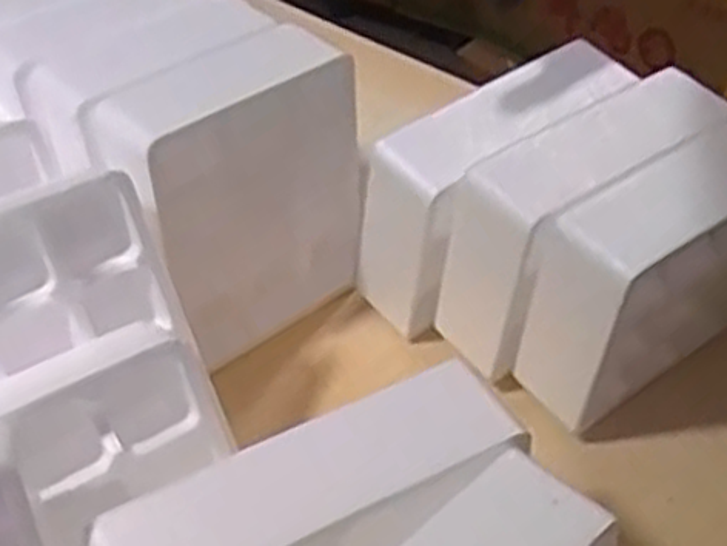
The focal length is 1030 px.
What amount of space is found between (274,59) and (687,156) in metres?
0.312

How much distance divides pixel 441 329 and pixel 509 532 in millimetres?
355

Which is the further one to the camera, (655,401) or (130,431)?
(655,401)

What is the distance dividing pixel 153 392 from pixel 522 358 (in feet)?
0.976

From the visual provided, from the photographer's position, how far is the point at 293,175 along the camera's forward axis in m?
0.823

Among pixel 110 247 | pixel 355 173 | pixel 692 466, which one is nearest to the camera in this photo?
pixel 110 247

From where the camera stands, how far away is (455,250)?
2.674 feet

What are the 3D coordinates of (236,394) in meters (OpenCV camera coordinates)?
(-0.106, 0.101, 0.865)

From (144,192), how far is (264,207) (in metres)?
0.111

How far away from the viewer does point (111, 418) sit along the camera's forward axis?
25.24 inches

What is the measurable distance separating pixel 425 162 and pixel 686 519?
32.9 cm

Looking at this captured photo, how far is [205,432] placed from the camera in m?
0.662

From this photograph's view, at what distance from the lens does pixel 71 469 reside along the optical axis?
0.639 meters

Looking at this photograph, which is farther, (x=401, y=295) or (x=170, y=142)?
(x=401, y=295)

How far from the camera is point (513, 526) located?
53.7cm

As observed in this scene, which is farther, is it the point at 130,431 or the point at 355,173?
the point at 355,173

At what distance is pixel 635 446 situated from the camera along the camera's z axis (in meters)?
0.805

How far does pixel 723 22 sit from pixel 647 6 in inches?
5.07

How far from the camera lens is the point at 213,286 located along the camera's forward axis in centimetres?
84.3

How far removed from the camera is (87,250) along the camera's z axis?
2.313ft

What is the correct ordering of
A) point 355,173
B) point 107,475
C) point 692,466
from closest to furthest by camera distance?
point 107,475, point 692,466, point 355,173

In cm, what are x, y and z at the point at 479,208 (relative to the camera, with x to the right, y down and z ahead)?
(8.7, -4.8, 77.4)

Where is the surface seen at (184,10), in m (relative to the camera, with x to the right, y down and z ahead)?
(-0.150, -0.220, 0.870)
